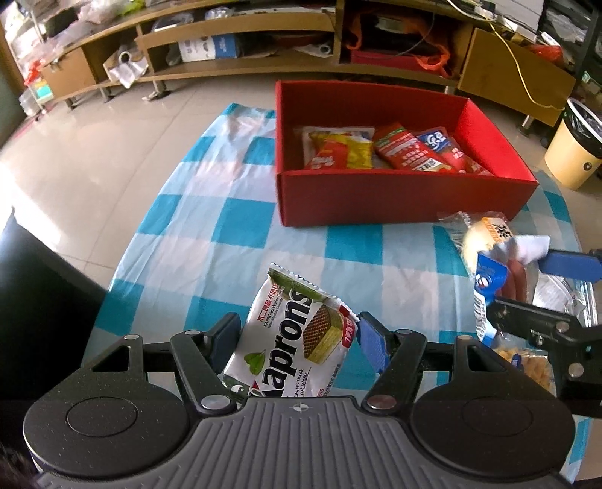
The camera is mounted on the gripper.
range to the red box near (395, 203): 23.9 centimetres
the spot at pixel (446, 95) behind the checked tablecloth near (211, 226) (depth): 4.0 centimetres
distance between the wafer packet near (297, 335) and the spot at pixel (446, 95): 37.2 centimetres
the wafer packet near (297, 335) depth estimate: 13.6 centimetres
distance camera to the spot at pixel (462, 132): 33.9 centimetres
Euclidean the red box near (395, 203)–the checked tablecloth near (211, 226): 17.5 centimetres
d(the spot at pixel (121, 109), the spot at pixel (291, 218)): 116.6 centimetres
